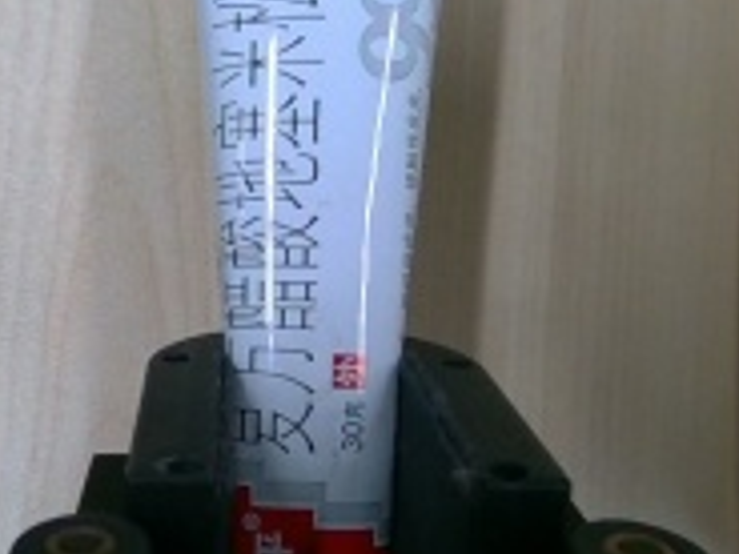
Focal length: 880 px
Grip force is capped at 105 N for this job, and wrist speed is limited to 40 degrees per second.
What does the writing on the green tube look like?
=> The tube is white, with large dark Chinese characters.
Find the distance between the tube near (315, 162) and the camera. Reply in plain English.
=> The range from the camera to the tube near (315, 162) is 86 mm.
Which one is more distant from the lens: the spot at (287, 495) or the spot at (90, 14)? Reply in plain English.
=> Seen from the camera, of the spot at (287, 495) and the spot at (90, 14) the further one is the spot at (90, 14).
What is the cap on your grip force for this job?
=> 105 N
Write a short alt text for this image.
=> A white tube with Chinese writing sits between the black jaws of a gripper, in front of a pale wood-grain surface.
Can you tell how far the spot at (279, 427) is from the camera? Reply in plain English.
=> The spot at (279, 427) appears at a camera distance of 89 mm.
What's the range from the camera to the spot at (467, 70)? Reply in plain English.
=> The camera is separated from the spot at (467, 70) by 164 mm.
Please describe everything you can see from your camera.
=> A shiny white tube with large dark Chinese characters and a red section near the bottom is between my black gripper jaws. Bright streaks of light reflect off its surface. Behind it is a light, wood-grained surface.
